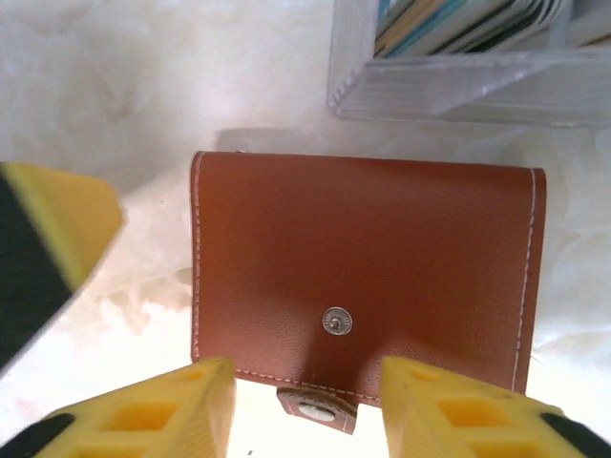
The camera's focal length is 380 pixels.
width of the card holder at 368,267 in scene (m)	0.102
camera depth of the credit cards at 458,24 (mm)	70
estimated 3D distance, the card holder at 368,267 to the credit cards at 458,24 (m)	0.063
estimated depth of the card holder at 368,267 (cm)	10.8
